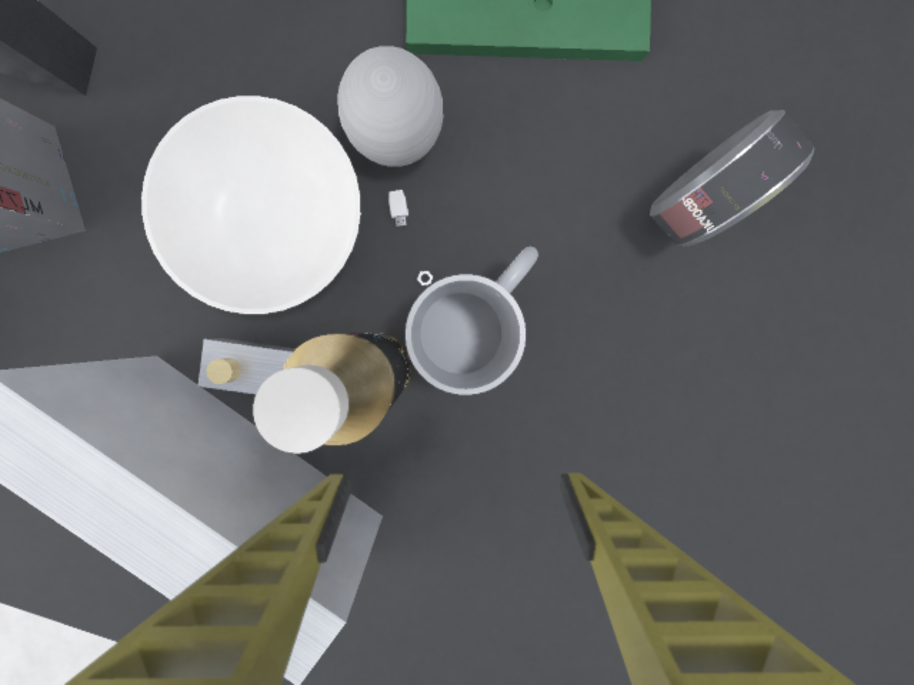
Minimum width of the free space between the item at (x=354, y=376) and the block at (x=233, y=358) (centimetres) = 2.5
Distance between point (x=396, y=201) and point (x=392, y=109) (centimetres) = 6.7
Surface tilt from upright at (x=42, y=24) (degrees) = 0
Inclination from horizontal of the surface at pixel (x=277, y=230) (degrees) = 0
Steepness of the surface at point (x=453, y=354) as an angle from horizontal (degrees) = 0
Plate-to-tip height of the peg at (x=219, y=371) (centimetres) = 1.2
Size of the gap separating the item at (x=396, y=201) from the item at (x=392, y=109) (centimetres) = 1.7
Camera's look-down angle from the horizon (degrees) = 88
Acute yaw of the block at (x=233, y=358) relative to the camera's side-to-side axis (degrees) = 8
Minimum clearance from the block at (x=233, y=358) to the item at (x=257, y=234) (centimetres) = 2.6
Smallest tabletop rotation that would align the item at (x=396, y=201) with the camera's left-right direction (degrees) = 81
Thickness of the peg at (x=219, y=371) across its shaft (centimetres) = 1.6
